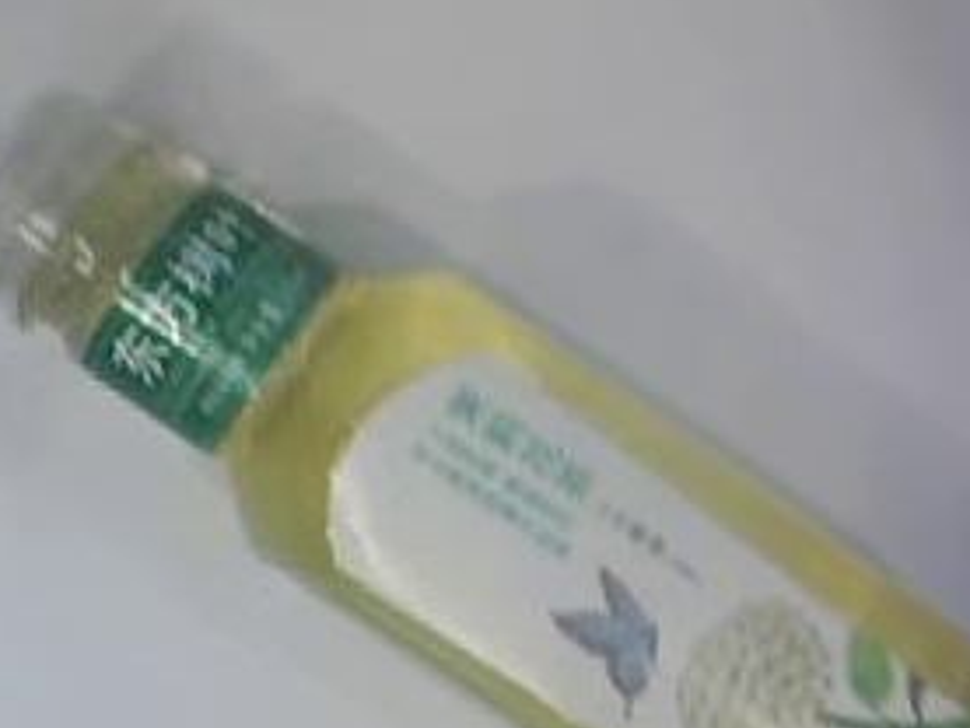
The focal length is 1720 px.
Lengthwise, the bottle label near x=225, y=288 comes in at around 3.9 cm.
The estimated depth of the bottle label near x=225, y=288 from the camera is 28.8 cm.
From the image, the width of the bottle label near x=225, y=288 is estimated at 2.7 cm.
